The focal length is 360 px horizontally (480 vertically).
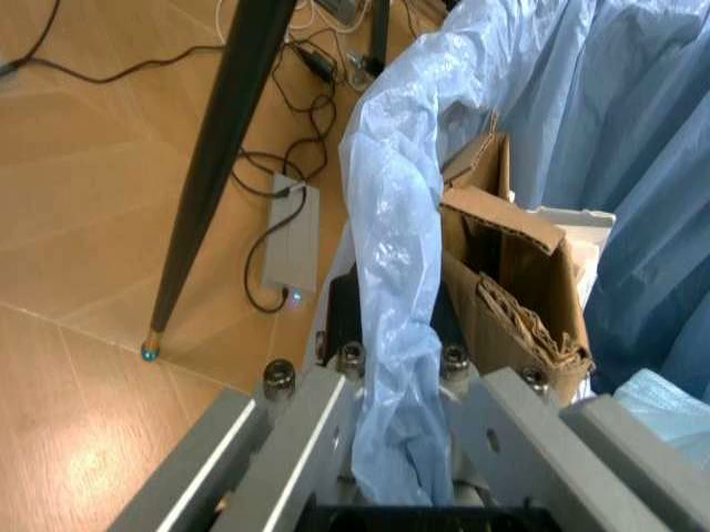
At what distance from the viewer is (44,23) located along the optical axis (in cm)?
86.7

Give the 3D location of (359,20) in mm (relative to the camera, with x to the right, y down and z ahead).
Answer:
(25, -782, 1490)

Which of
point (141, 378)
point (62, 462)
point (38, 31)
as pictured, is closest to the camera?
point (62, 462)

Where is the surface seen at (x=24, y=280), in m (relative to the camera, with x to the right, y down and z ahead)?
(-0.621, 0.015, 0.668)

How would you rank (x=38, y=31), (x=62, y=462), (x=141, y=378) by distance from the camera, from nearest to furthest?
(x=62, y=462) → (x=141, y=378) → (x=38, y=31)

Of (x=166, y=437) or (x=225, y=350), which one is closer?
(x=166, y=437)

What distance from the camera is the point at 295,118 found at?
1150 mm

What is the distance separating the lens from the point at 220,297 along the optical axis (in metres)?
0.827

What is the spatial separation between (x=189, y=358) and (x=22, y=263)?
0.331 m

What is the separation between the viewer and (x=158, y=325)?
0.640 m

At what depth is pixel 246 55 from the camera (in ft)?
1.122

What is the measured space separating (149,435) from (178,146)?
53.5 cm

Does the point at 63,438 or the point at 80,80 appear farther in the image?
the point at 80,80

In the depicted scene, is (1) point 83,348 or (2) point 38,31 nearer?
(1) point 83,348

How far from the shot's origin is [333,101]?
1265 millimetres

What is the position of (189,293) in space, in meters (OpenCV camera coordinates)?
(-0.369, 0.039, 0.798)

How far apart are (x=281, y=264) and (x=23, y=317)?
1.613 feet

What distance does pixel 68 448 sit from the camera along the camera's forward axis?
612 mm

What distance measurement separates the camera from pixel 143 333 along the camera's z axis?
2.386ft

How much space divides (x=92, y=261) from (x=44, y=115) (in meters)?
0.293

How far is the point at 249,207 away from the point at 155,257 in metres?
0.247

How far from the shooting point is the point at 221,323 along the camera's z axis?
31.81 inches

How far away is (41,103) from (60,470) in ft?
1.991
